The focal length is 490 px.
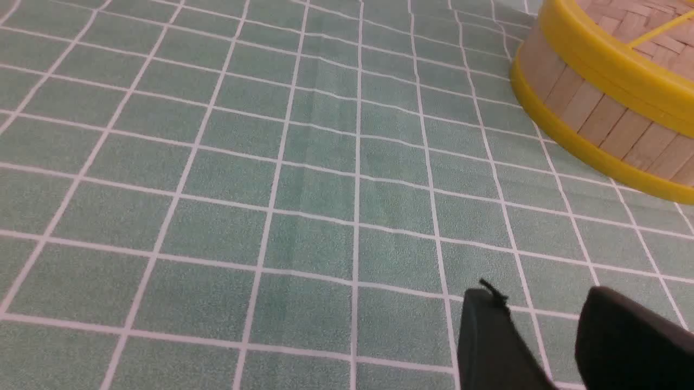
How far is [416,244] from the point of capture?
27.3 cm

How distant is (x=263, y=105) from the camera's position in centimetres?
32.5

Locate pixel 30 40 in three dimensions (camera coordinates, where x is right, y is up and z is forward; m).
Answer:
(-0.204, 0.103, 0.314)

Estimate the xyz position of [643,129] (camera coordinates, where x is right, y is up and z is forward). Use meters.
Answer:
(0.201, 0.049, 0.336)

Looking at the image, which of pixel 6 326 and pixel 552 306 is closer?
pixel 6 326

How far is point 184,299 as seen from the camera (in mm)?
217

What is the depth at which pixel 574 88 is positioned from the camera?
0.357 m

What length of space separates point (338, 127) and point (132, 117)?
0.126m

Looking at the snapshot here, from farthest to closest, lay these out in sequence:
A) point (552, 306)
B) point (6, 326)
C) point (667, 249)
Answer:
point (667, 249), point (552, 306), point (6, 326)

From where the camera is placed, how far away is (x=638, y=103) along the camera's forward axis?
329mm

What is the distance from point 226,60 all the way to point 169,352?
0.729ft

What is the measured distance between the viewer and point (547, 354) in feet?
0.803

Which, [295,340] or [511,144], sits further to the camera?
[511,144]

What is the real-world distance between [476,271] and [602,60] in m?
0.179

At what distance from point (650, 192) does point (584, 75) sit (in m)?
0.101

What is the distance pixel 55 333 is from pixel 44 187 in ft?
0.266

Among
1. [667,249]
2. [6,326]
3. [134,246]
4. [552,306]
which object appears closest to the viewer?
[6,326]

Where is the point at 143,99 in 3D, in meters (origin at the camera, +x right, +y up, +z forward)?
(-0.126, 0.062, 0.301)

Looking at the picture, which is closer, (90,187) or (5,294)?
(5,294)

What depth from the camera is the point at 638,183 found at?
360 mm

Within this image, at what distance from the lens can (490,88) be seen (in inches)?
16.28

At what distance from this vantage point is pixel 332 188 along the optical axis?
286 millimetres

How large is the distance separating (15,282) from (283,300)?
111 millimetres
